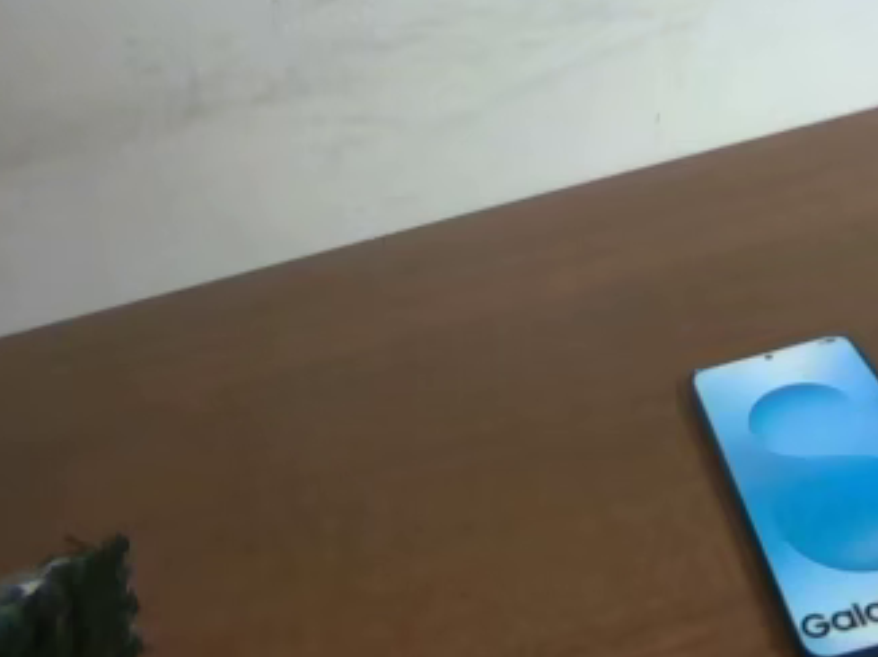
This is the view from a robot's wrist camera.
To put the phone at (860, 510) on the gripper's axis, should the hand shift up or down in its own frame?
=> down
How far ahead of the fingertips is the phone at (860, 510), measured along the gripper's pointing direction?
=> 17.4 cm
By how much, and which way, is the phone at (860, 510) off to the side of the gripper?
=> 11.1 cm right
